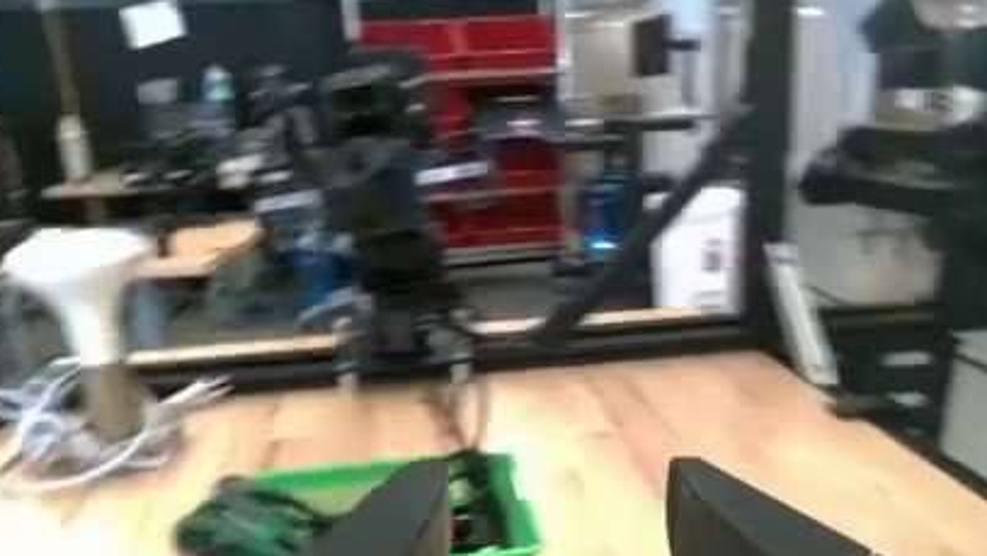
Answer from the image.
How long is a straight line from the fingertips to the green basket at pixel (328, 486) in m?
0.362

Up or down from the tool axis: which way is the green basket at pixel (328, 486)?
down

